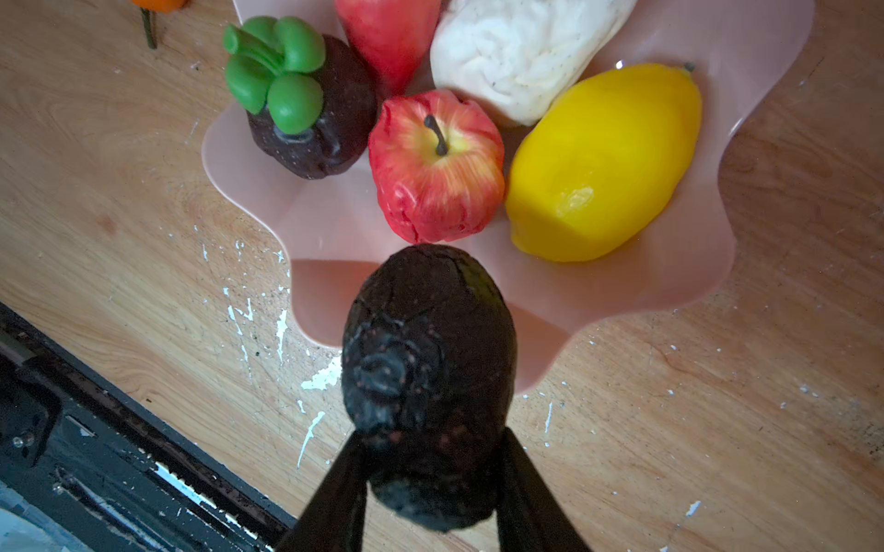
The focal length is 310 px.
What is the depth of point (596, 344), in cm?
20.1
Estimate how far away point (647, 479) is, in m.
0.204
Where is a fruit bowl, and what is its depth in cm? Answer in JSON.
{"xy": [707, 267], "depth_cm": 12.7}
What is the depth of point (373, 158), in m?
0.141
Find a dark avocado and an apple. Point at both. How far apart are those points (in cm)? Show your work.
Dark avocado: pixel (427, 364), depth ≈ 7.8 cm
Apple: pixel (438, 166), depth ≈ 13.3 cm
Gap in the image plane ≈ 6.3 cm
Depth gap = 13.3 - 7.8 = 5.5 cm
Distance = √(gap in the image plane² + depth gap²) = √(6.3² + 5.5²) = 8.4 cm
